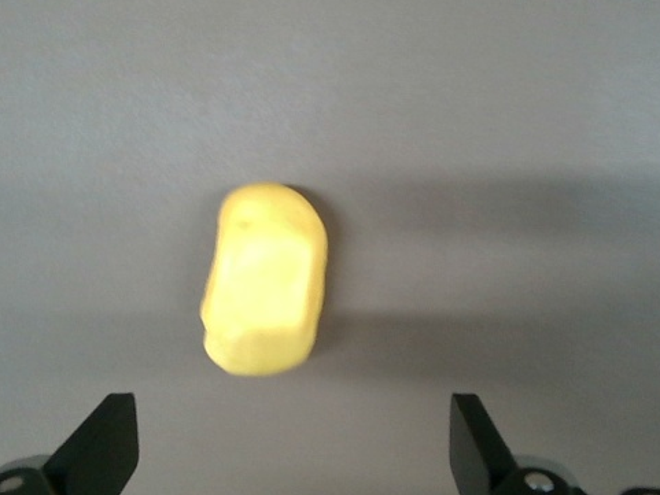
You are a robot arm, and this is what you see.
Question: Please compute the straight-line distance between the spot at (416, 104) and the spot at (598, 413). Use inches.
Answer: roughly 7.1 in

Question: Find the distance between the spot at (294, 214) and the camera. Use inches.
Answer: roughly 8.9 in

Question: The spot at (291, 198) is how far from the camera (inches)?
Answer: roughly 9.1 in

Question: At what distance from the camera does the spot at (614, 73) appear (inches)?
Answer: roughly 9.8 in

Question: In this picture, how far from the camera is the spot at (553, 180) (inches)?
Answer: roughly 10.1 in

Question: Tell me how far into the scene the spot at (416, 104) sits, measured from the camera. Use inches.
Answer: roughly 10.2 in

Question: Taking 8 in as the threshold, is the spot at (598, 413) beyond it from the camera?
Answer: yes

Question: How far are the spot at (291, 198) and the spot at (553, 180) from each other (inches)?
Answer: roughly 5.1 in

